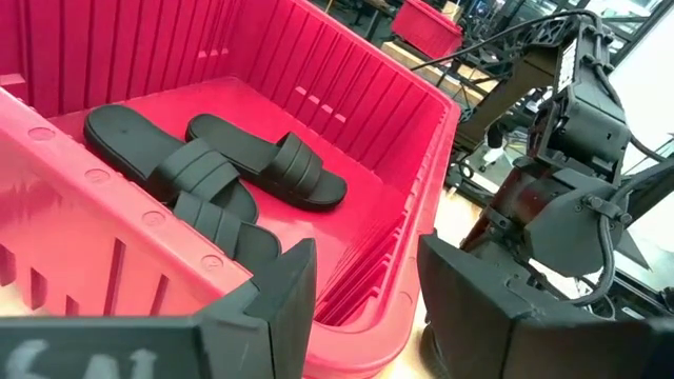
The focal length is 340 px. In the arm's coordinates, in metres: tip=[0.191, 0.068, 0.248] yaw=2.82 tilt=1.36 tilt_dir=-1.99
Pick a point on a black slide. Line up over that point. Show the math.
Black slide: at (281, 166)
Where the gripper would land: (312, 340)
Offset right in the picture ≈ -0.023 m
Offset up in the picture ≈ 0.354 m
Picture right, in the arm's axes = (cos(yaw), sin(yaw)) = (cos(2.82), sin(2.82)) = (-0.949, 0.316)
Picture up, in the arm's axes = (-sin(yaw), cos(yaw)) = (-0.316, -0.949)
Move = offset right * picture right + offset up * picture up = -0.023 * (-0.949, 0.316) + 0.354 * (-0.316, -0.949) = (-0.090, -0.343) m
Goal = tip + move = (0.191, 0.068) + (-0.090, -0.343) = (0.101, -0.275) m
Distance to move = sqrt((-0.090)^2 + (-0.343)^2) = 0.355 m
Lined up before the move (within 0.02 m)? 0.355 >= 0.02, so no
